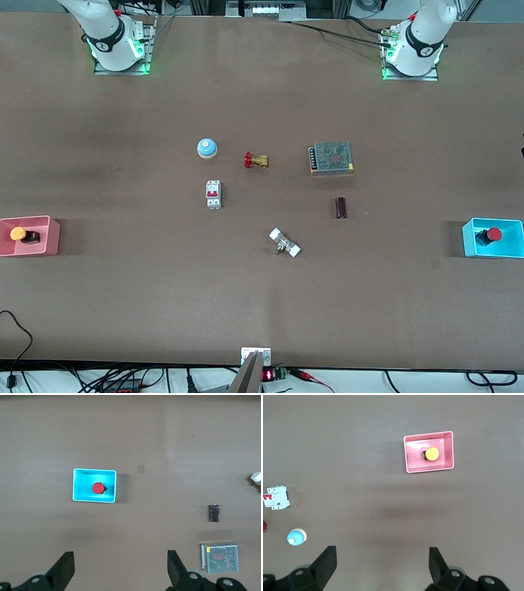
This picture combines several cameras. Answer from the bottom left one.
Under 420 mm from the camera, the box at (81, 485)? no
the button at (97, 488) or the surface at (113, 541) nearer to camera the button at (97, 488)
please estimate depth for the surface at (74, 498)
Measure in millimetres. approx. 525 mm
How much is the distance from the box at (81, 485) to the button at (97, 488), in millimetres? approx. 97 mm
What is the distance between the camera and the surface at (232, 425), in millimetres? approx. 566 mm
